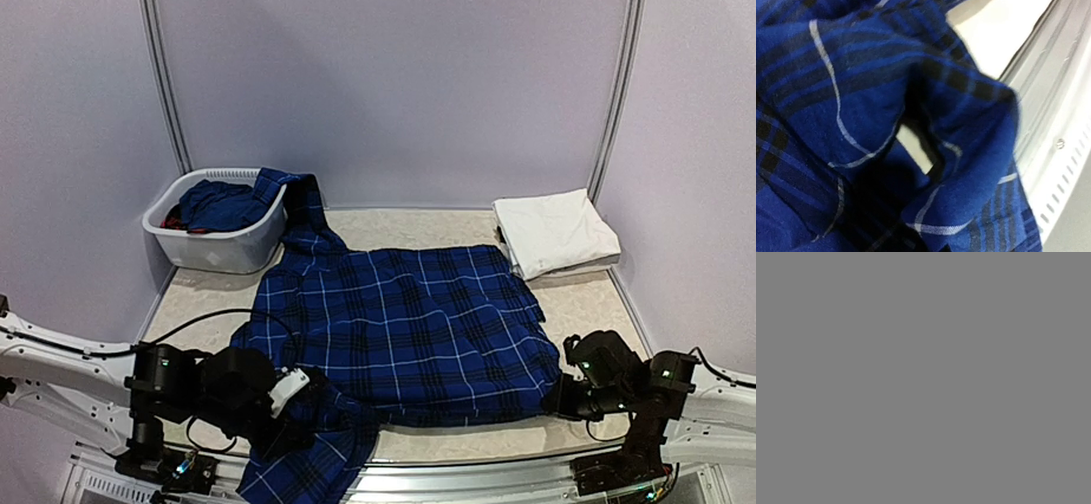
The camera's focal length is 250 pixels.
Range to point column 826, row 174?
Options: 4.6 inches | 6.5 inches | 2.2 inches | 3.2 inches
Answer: 4.6 inches
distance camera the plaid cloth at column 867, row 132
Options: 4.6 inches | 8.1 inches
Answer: 4.6 inches
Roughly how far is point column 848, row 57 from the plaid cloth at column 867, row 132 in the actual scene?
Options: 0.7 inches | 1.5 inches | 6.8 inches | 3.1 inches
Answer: 1.5 inches
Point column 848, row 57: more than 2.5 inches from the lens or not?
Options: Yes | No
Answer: Yes
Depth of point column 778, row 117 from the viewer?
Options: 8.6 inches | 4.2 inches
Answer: 4.2 inches
